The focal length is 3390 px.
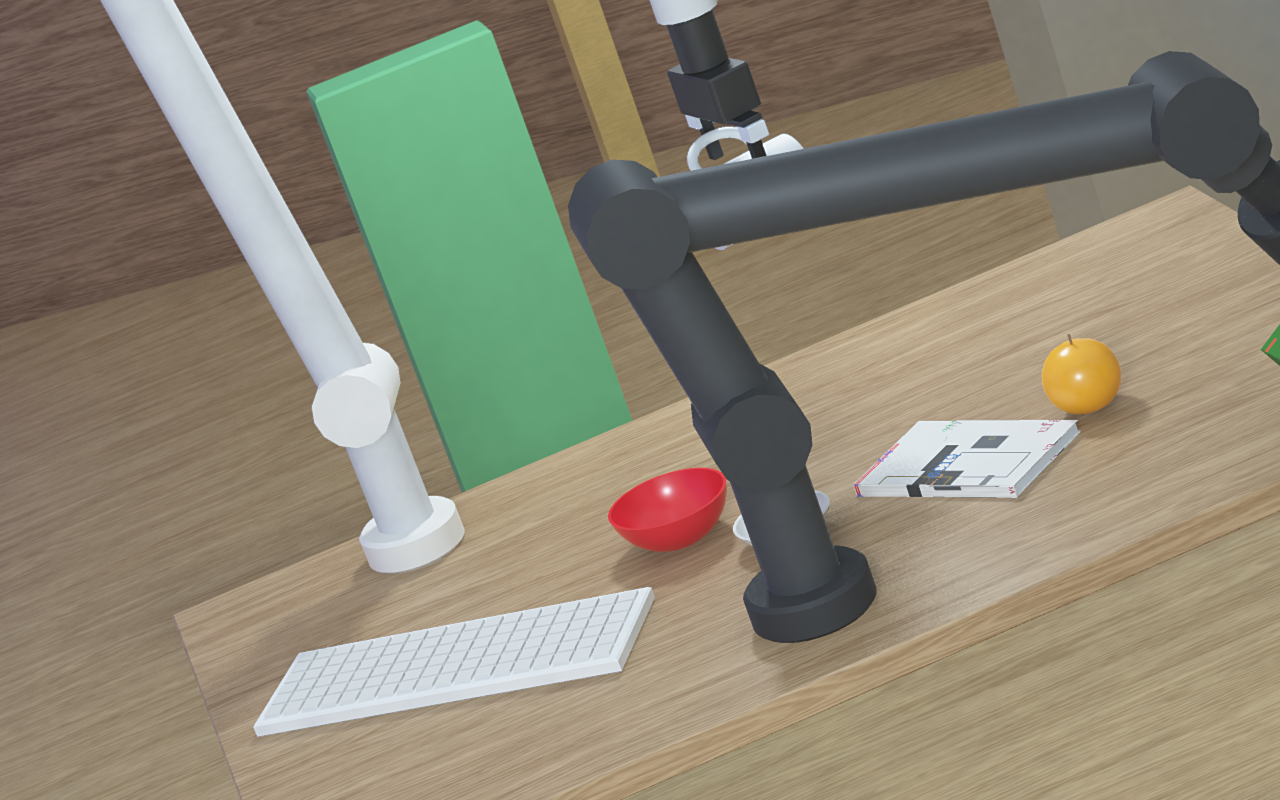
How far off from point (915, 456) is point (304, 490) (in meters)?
2.288

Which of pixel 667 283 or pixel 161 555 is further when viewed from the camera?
pixel 161 555

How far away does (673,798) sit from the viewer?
398.8 cm

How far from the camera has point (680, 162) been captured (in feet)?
20.098

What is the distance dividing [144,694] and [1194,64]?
7.933ft

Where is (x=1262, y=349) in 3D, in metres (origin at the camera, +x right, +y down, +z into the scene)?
(0.541, -0.044, 2.943)

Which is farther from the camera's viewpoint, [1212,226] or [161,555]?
[161,555]

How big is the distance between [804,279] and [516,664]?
2470mm

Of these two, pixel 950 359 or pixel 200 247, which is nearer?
pixel 950 359

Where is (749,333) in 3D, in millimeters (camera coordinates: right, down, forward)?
(170, -103, 5255)

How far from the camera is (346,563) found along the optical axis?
11.022 ft

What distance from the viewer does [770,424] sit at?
9.224 feet

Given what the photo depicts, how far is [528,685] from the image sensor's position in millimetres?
2968

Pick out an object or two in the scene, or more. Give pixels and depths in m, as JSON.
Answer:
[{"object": "bowl", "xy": [670, 509], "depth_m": 3.187}, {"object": "keyboard", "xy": [457, 662], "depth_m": 3.027}]

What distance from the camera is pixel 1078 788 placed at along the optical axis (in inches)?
146.05

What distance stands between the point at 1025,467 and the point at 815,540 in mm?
250

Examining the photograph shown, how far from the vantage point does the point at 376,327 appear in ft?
19.201

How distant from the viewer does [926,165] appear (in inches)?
107.80
